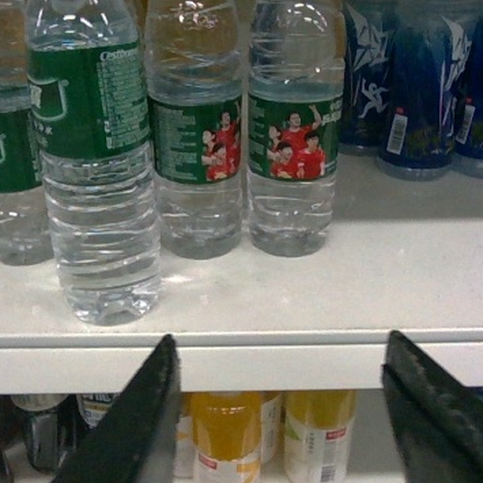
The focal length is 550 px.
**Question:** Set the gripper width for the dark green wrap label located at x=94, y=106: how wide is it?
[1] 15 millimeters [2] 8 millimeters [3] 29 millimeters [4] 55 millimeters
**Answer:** [4]

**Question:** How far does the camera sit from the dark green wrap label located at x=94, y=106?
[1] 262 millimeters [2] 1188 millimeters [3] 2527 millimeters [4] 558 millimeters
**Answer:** [1]

